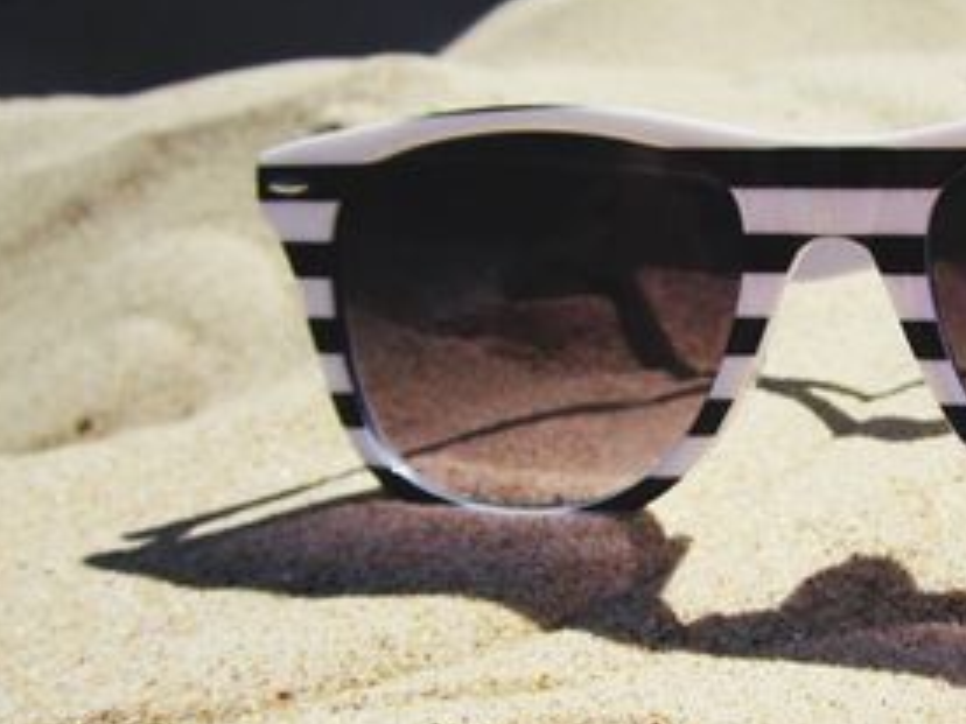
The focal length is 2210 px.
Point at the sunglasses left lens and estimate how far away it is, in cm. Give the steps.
Location: (537, 313)
Endpoints: (348, 337), (736, 285)
Size in pixels = sqrt((736 - 348)^2 + (337 - 285)^2) = 391 px
Physical size: about 4.7 cm
Depth = focal length * physical size / size in pixels = 2210 * 4.7 / 391 = 26.6 cm
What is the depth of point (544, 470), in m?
0.270
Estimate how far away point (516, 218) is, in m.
0.264
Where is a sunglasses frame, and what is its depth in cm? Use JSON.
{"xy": [897, 218], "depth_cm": 24.3}
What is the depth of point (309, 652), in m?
0.241
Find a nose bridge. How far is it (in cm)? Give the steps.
Location: (838, 211)
Endpoints: (736, 204), (929, 215)
Size in pixels = sqrt((929 - 736)^2 + (215 - 204)^2) = 193 px
Physical size: about 2.1 cm
Depth = focal length * physical size / size in pixels = 2210 * 2.1 / 193 = 24.0 cm
